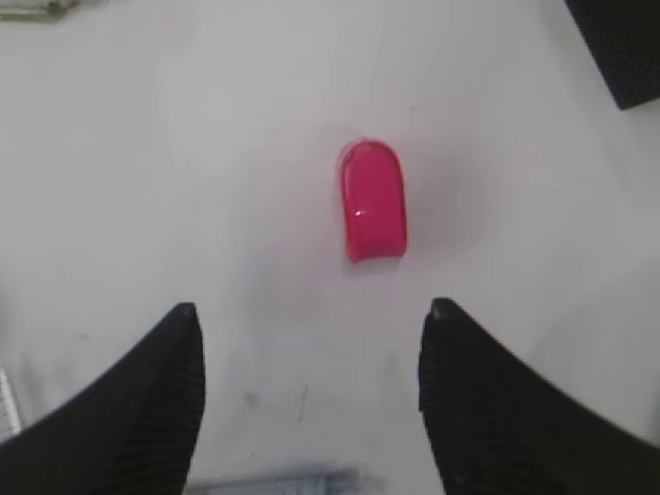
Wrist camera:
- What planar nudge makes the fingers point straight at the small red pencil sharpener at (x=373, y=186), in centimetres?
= right by 2.1, then up by 0.7
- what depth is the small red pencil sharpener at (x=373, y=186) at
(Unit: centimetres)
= 17.0
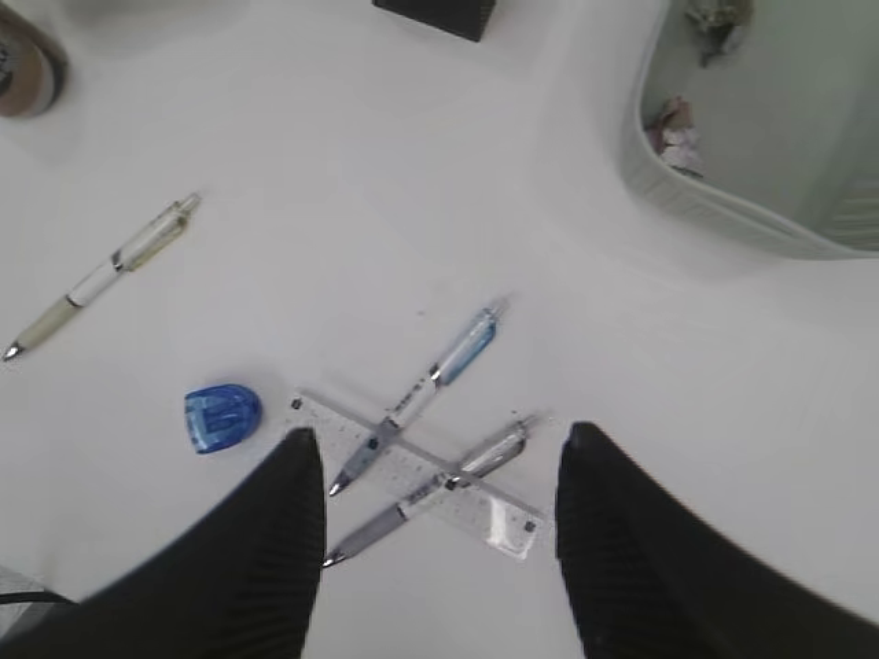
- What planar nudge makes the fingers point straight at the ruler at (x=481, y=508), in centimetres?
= right by 2.9, then down by 19.2
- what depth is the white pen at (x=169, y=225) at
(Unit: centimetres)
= 40.7
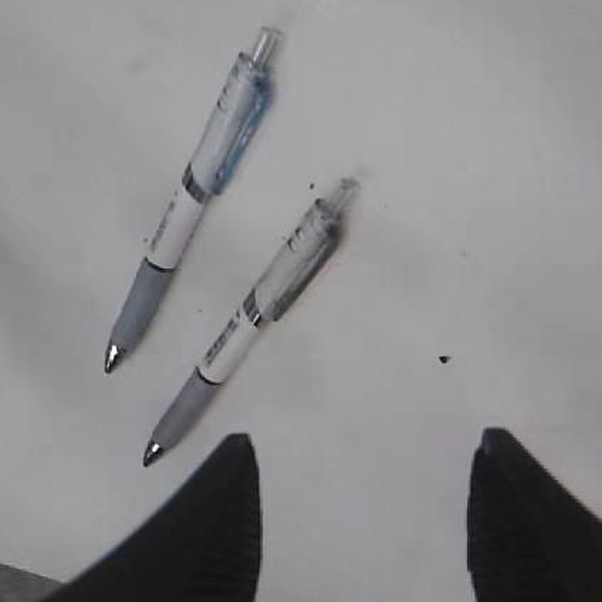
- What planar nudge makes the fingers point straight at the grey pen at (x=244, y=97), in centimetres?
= left by 3.7, then up by 3.9
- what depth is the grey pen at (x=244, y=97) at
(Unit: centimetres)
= 24.3
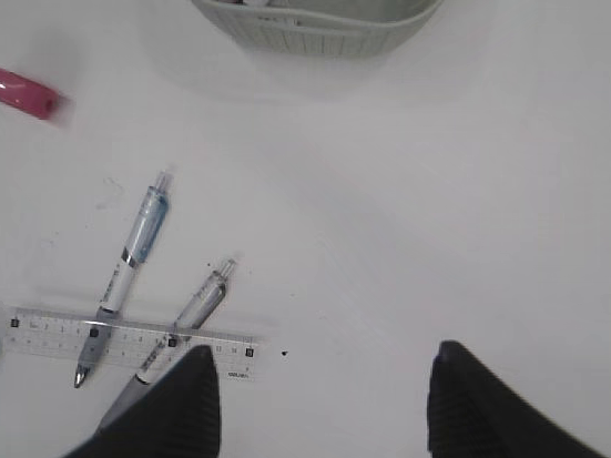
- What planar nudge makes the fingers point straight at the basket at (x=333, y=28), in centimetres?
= right by 1.0, then up by 5.9
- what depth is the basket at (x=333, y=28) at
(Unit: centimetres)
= 27.7
